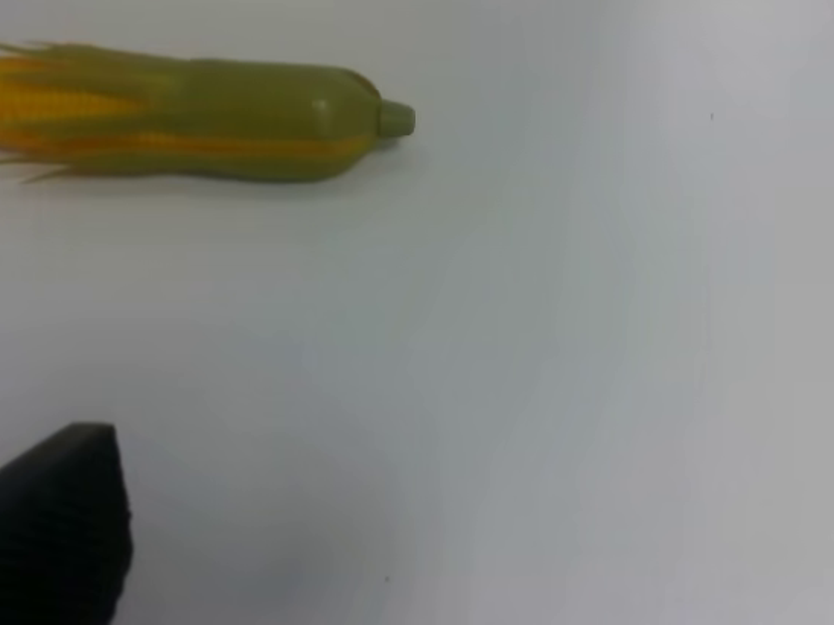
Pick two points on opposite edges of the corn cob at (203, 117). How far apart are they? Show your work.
True size ≈ 4.8 cm
Opposite edges: (201, 174), (206, 60)
Size in pixels = √((206 − 201)² + (174 − 60)²) = 114 px
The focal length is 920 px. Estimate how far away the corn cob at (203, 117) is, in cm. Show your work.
Distance = focal length × true size ÷ size in pixels = 920 × 4.8 ÷ 114 = 38.7 cm
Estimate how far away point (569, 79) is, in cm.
44.4
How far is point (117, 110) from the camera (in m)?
0.385
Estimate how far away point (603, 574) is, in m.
0.342
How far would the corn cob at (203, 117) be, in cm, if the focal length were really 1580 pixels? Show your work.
Distance = focal length × true size ÷ size in pixels = 1580 × 4.8 ÷ 114 = 66.5 cm
